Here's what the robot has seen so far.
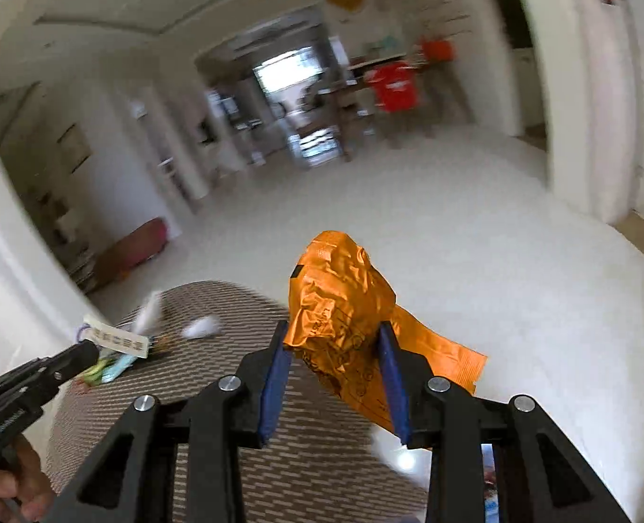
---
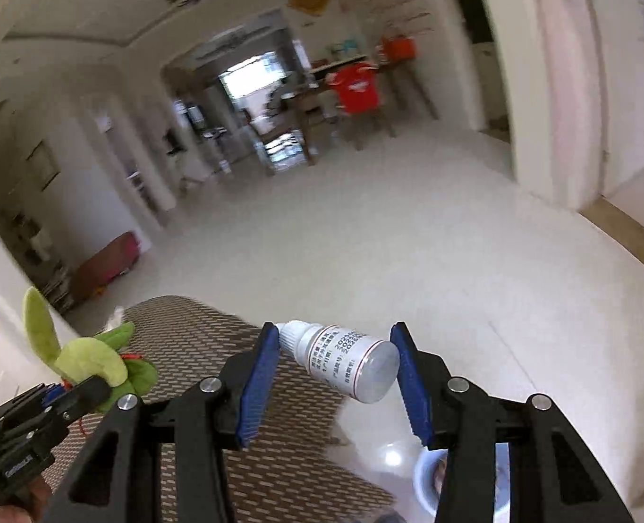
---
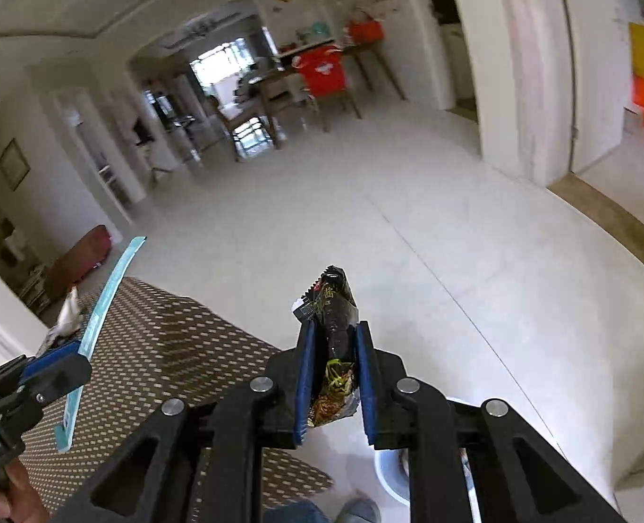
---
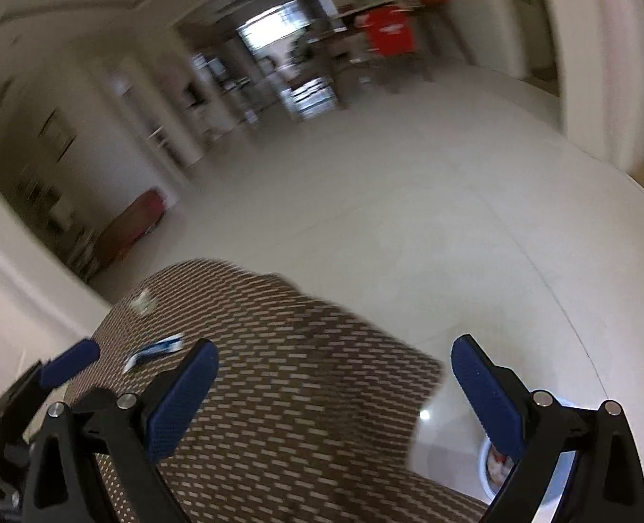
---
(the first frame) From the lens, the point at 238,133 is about 454 centimeters away.
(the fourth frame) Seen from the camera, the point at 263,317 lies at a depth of 28 centimeters.
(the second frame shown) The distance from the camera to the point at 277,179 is 296 centimeters.
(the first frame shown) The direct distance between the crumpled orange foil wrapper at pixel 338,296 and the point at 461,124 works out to 328 centimeters.
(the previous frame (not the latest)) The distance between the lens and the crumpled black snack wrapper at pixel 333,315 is 12 centimeters.
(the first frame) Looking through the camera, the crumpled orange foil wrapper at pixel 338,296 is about 12 centimeters away.
